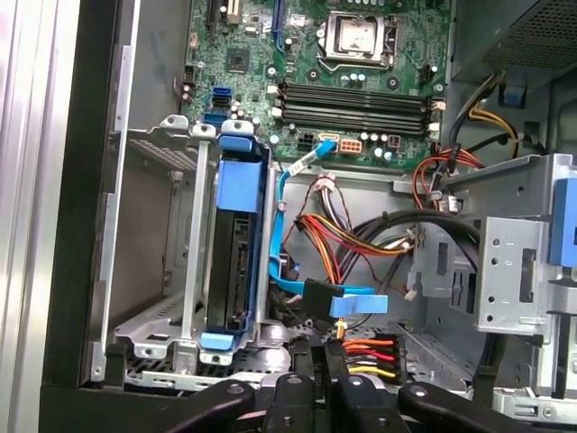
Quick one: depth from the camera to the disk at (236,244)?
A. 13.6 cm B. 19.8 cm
B

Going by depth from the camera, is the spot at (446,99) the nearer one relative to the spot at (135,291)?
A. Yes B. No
B

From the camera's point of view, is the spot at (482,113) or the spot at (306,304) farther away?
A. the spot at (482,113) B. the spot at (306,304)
A

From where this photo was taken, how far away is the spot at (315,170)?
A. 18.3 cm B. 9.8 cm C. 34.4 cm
C

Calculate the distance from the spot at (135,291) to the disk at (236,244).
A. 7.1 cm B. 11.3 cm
B

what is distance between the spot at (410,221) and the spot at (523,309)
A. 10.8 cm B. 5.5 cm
A

